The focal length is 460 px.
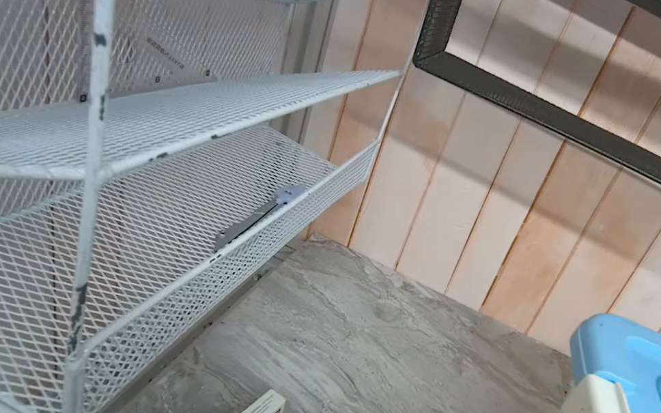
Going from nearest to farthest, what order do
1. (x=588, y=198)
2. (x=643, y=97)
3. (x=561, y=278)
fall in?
(x=643, y=97) < (x=588, y=198) < (x=561, y=278)

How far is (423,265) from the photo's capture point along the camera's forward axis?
22.46 inches

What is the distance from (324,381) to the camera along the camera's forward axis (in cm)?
41.1

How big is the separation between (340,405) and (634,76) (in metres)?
0.411

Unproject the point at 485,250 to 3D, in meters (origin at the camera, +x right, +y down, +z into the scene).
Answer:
(0.189, 0.051, 0.531)

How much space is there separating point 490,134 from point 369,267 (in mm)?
212

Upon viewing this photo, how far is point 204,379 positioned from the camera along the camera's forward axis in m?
0.390

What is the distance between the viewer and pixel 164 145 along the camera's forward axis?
0.565 ft

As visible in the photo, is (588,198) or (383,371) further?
(588,198)

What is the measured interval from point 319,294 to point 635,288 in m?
0.367

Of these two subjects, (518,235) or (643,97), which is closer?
(643,97)

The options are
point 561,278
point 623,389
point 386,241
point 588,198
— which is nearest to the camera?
point 623,389

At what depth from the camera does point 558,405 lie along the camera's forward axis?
44.5 centimetres

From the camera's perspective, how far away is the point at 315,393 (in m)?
0.398

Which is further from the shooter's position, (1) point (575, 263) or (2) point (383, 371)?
(1) point (575, 263)

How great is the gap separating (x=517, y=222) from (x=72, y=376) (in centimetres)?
45.2

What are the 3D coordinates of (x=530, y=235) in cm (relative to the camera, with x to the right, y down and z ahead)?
(23.6, 3.3, 50.4)

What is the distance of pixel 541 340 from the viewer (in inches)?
20.98

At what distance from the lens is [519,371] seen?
47.8 cm

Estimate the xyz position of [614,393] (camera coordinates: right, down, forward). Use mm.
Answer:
(149, 92, 209)

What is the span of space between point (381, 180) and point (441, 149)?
83 mm

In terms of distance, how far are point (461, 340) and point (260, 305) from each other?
22.1cm

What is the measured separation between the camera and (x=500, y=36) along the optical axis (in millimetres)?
460
